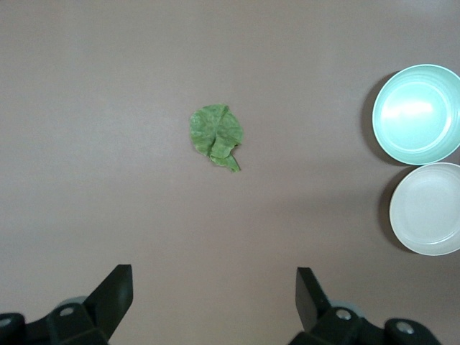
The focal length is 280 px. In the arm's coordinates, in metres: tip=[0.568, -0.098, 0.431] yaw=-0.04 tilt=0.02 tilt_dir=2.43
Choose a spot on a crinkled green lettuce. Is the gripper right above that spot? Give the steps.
Crinkled green lettuce: pixel (216, 131)
Spot straight below the gripper: (230, 188)
Gap right in the picture ≈ -0.027 m
Gap up in the picture ≈ 0.122 m
Picture right, in the arm's axes = (cos(yaw), sin(yaw)) = (cos(-0.04), sin(-0.04)) = (0.999, -0.040)
Picture up, in the arm's axes = (-sin(yaw), cos(yaw)) = (0.040, 0.999)
Move = gap right × picture right + gap up × picture up = -0.027 × (0.999, -0.040) + 0.122 × (0.040, 0.999) = (-0.022, 0.123) m
Target = tip + move = (0.568, -0.098) + (-0.022, 0.123) = (0.546, 0.025) m
Distance to move = √((-0.022)² + 0.123²) = 0.125 m
Lined up (within 0.02 m)? 0.125 ≥ 0.02, so no
